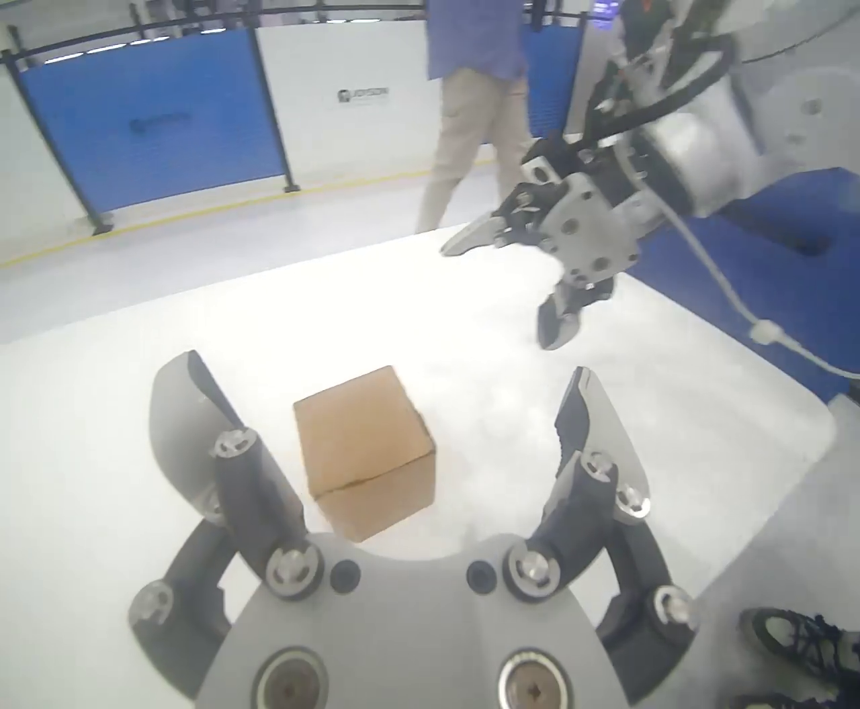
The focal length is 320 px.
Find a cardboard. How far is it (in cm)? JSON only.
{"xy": [368, 449], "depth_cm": 20.2}
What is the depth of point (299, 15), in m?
2.119
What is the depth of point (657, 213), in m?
0.193
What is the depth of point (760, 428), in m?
0.302
